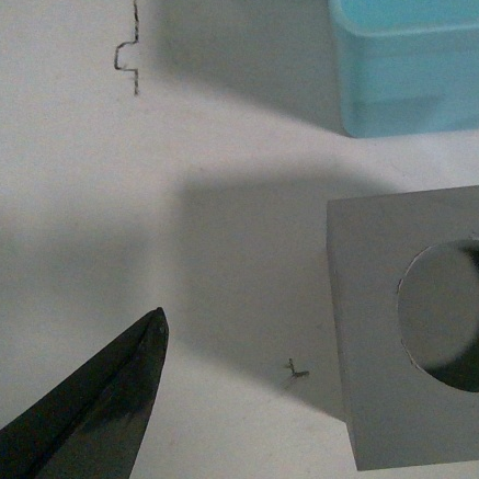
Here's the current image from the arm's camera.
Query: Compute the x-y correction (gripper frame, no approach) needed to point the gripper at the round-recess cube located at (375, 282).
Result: 1.8 cm right; 2.3 cm down.
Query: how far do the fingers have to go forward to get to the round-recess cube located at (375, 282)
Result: 4.2 cm.
